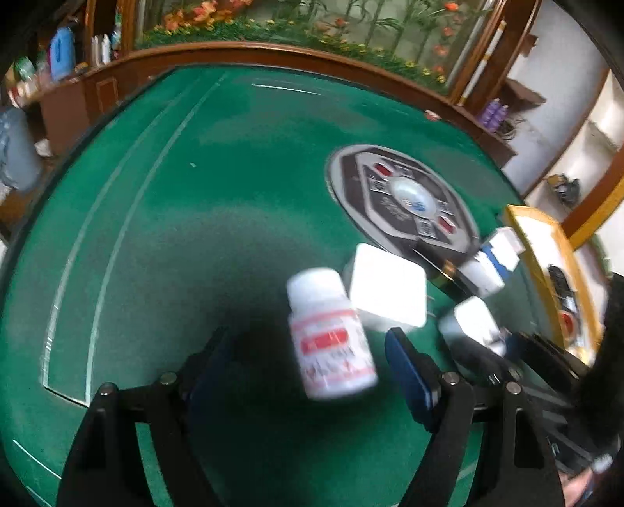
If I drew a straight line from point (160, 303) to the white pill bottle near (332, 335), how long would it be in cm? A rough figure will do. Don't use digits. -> ten centimetres
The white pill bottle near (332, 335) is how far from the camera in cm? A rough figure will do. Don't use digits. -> nine centimetres
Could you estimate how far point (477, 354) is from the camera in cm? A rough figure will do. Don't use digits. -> eleven centimetres
